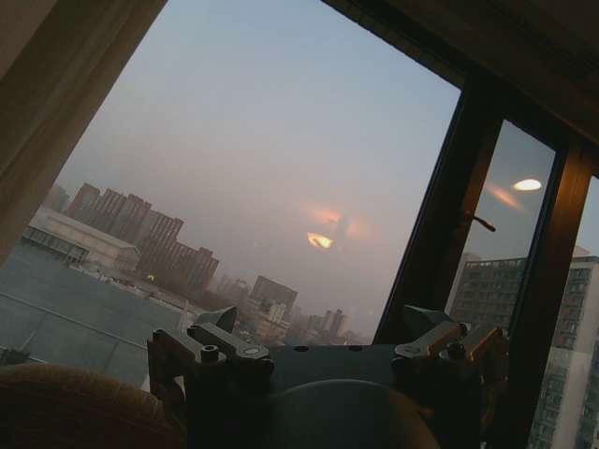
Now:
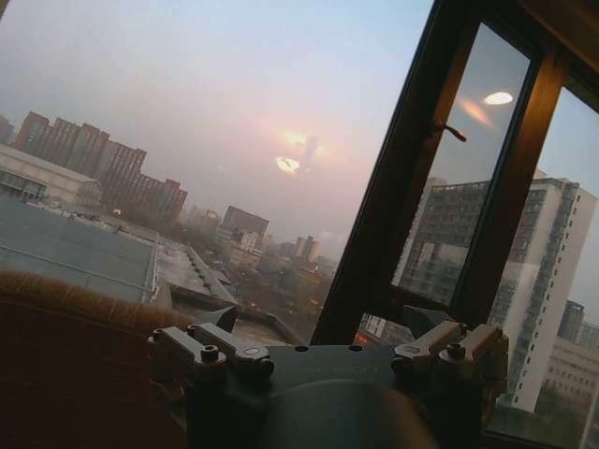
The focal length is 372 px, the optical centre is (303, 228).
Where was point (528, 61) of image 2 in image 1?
[553, 152]
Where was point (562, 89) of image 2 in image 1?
[592, 178]
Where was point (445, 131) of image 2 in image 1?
[474, 221]
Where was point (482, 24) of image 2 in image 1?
[505, 121]
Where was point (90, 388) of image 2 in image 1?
out of view
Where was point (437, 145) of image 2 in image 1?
[466, 235]
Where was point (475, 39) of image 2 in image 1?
[499, 135]
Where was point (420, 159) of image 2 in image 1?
[450, 247]
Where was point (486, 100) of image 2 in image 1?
[515, 186]
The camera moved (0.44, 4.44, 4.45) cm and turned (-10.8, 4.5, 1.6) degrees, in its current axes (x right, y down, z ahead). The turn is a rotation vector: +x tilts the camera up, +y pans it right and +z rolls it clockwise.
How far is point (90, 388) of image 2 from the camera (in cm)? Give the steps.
Same point in image 1: out of view, so can't triangulate
Depth ≈ 35.2 cm
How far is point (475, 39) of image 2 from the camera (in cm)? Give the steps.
Same point in image 1: (499, 135)
Lens distortion: small
Corrected for the turn = (499, 135) rotated by (10.8, -4.5, -1.6) degrees = (471, 56)
Disparity in y = 56 - 39 = 17 px
Pixels from centre = 56 - 228 = -172 px
Depth = (focal length × move down - pixels from centre × move ahead) / disparity = (372 × 4.44 - (-172) × 4.45) / 17 = (1651.68 - (-765.4)) / 17 = 2417.08 / 17 = 142.2 cm
